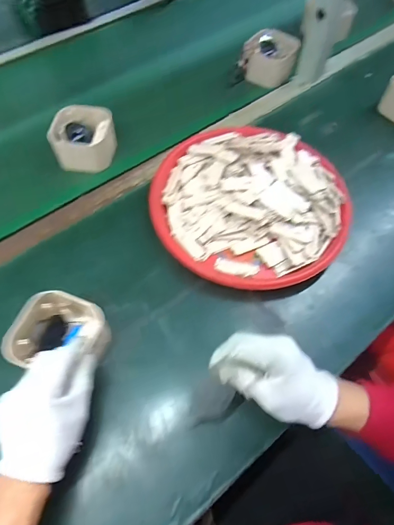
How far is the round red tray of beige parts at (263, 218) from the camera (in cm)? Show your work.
Edges: (148, 208), (352, 208)
Actual size ≈ 30.9 cm
Size in the image = 352 - 148 = 204 px
Focal length ≈ 350 px
Distance = focal length * actual size / size in the image = 350 * 30.9 / 204 = 53.0 cm
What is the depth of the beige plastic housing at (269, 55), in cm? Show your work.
Edges: (276, 29), (260, 87)
Actual size ≈ 12.2 cm
Size in the image = sqrt((276 - 260)^2 + (87 - 29)^2) = 60 px
Distance = focal length * actual size / size in the image = 350 * 12.2 / 60 = 71.2 cm
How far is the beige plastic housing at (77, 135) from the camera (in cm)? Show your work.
Edges: (46, 138), (116, 138)
Actual size ≈ 11.4 cm
Size in the image = 116 - 46 = 70 px
Distance = focal length * actual size / size in the image = 350 * 11.4 / 70 = 57.0 cm
